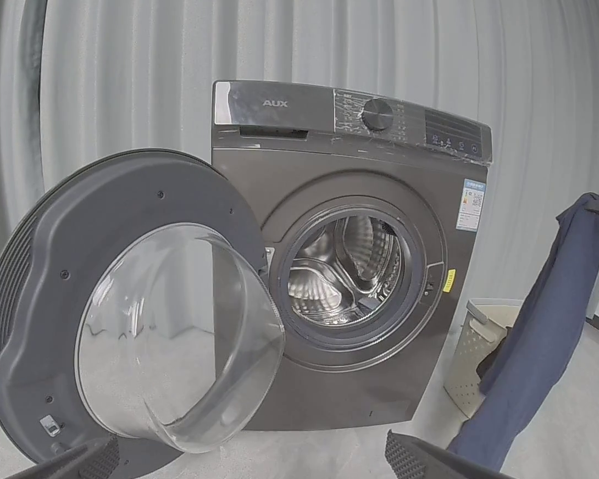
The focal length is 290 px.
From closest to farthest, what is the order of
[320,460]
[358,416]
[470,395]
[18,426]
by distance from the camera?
[18,426], [320,460], [358,416], [470,395]

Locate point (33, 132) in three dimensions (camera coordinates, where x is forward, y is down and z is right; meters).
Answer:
(0.764, -0.454, -0.943)

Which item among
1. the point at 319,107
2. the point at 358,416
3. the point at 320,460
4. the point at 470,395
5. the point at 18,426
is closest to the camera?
the point at 18,426

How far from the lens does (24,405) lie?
149 millimetres

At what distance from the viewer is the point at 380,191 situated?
0.578 m

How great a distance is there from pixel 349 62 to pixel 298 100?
71.7cm

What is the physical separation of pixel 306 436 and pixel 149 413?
636 mm

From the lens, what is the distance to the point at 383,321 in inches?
25.97

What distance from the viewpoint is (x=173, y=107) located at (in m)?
0.925

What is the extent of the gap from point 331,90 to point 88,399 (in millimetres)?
596

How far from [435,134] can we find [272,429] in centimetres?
80.9

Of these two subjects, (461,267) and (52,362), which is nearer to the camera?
(52,362)

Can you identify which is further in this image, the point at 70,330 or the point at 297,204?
the point at 297,204

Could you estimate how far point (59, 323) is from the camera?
0.605 ft

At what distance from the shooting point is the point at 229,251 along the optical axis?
364 mm

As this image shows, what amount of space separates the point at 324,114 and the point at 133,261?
0.414 meters

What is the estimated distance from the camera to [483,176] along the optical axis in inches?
23.74

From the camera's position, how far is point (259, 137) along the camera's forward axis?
0.505 metres

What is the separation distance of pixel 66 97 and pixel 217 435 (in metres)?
1.171

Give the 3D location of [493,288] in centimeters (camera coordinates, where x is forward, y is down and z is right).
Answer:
(137.7, 21.6, 103.4)

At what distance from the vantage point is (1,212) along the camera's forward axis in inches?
28.89

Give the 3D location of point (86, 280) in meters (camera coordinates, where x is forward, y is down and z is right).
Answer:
(0.209, 0.030, -0.190)

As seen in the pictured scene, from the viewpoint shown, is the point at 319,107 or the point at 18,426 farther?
the point at 319,107
